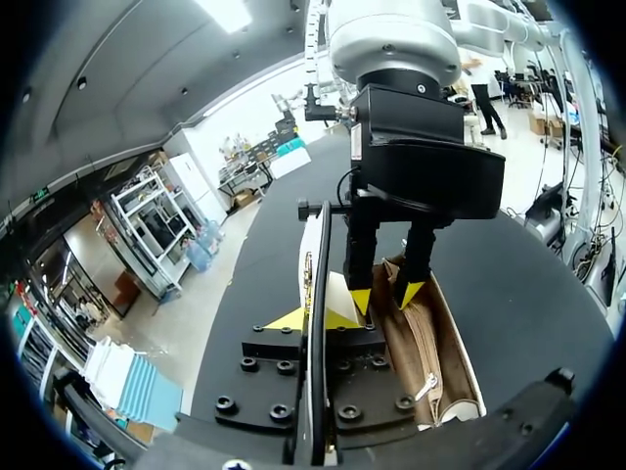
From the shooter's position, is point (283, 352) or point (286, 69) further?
point (286, 69)

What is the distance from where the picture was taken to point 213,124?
503.5 cm

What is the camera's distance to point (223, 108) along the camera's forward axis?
484.6 centimetres

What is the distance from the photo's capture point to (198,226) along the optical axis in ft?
12.935

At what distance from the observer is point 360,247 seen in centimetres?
15.7

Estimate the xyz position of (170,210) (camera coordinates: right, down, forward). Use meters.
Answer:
(-2.878, -0.463, 3.463)

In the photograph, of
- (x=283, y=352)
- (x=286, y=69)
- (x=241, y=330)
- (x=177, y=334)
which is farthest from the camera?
(x=286, y=69)

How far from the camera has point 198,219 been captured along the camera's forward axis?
4.017m

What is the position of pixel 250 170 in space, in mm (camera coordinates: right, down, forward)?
(-1433, -1434, 4496)

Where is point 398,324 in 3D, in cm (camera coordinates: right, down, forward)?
(8.8, 9.4, 18.6)

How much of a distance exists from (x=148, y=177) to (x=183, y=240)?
149.0cm

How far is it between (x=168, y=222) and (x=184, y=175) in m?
1.367

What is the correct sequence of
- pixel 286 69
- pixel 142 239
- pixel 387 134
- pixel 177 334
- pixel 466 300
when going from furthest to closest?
pixel 286 69
pixel 142 239
pixel 177 334
pixel 466 300
pixel 387 134

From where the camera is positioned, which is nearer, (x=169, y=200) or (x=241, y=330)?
(x=241, y=330)

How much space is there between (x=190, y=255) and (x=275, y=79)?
5114 millimetres

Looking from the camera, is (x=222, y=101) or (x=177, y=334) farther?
(x=222, y=101)

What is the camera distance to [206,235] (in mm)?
3289

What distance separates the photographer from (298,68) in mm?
4596

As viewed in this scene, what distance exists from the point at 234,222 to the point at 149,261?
2248 millimetres

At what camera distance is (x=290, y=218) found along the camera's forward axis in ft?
2.474

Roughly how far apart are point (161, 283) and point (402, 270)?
12.075 ft

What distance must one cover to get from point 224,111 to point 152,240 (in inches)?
170.82

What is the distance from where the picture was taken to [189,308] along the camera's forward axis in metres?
2.271
